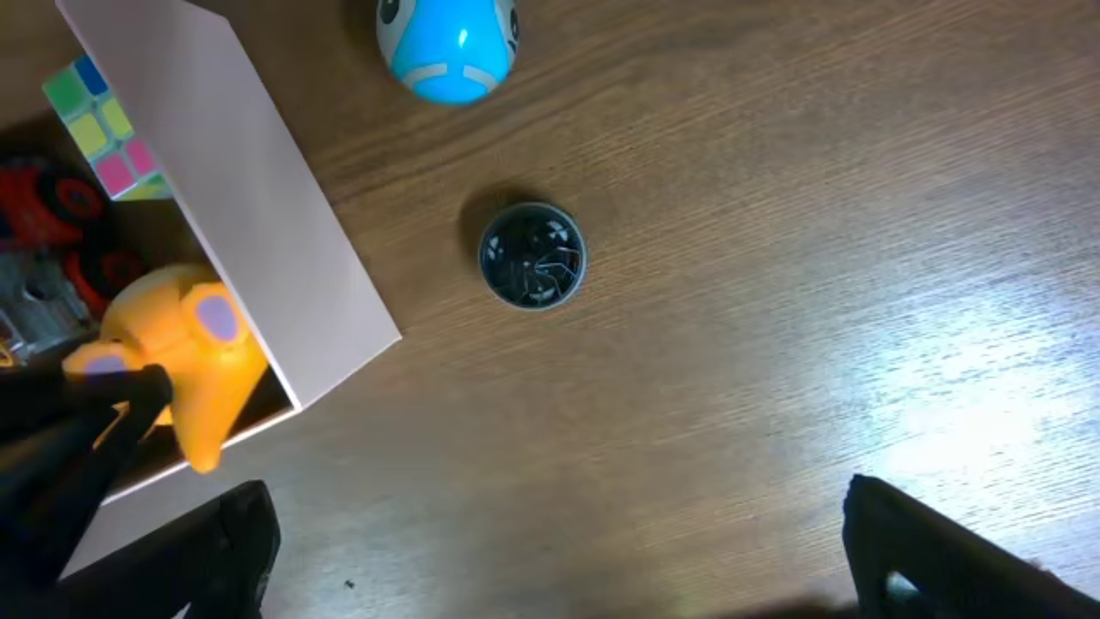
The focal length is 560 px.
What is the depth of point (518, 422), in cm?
31.5
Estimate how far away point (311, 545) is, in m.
0.354
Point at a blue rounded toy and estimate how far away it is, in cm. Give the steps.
Pixel: (449, 40)
Edges: (382, 52), (514, 52)
Span in the image = 514 - 382 = 132 px
True span: about 5.5 cm
Depth = focal length * true span / span in the image = 560 * 5.5 / 132 = 23.3 cm
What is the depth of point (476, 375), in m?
0.312
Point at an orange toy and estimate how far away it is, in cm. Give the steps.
Pixel: (174, 320)
Edges: (114, 302), (245, 402)
Span in the image = sqrt((245 - 114)^2 + (402 - 302)^2) = 165 px
True span: about 6.2 cm
Depth = focal length * true span / span in the image = 560 * 6.2 / 165 = 21.0 cm
